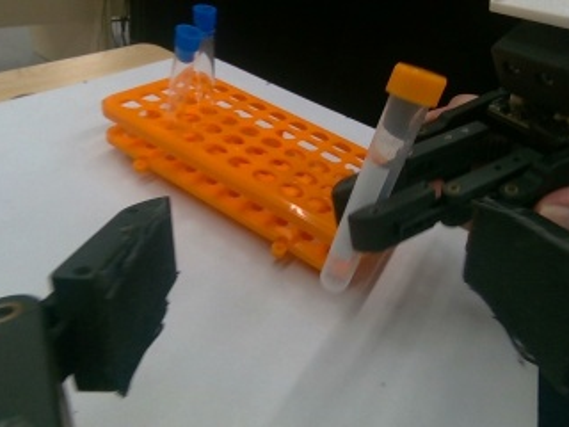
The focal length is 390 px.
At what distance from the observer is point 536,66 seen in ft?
0.537

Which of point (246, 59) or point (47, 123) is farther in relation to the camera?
point (246, 59)

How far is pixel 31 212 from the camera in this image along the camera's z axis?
0.879 feet

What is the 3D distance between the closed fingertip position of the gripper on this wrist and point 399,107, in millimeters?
71

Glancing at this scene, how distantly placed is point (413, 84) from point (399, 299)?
178 mm

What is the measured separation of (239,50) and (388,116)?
122.3 cm

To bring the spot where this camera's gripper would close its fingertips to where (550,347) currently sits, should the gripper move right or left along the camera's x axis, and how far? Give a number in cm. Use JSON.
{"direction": "right", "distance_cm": 4.1}

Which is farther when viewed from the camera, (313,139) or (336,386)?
(313,139)

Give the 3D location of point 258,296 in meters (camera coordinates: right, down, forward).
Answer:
(-0.017, 0.055, 0.257)

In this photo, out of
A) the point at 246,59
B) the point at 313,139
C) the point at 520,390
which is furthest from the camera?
the point at 246,59

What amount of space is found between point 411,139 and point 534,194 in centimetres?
5.8

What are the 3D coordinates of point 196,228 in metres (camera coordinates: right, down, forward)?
(-0.066, 0.011, 0.291)

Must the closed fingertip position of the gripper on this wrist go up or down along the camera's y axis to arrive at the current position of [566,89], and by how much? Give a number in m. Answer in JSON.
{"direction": "up", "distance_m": 0.053}

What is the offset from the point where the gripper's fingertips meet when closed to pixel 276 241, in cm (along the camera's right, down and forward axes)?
(-1.4, 1.8, 16.5)

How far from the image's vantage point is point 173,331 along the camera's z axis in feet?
0.735

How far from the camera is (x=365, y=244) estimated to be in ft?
0.570

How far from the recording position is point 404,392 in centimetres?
22.7

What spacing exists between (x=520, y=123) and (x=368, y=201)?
3.32 inches

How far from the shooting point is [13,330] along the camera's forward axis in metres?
0.061

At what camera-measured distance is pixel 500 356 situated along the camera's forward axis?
0.856 ft

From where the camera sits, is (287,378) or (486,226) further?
(287,378)

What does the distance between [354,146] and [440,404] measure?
0.684 ft

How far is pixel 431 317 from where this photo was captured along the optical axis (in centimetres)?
27.4

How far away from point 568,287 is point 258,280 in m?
0.212

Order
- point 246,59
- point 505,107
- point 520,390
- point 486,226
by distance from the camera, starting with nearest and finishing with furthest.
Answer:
point 486,226
point 505,107
point 520,390
point 246,59

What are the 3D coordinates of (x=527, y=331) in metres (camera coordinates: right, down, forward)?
(0.049, 0.024, 0.078)

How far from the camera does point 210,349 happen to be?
221 millimetres
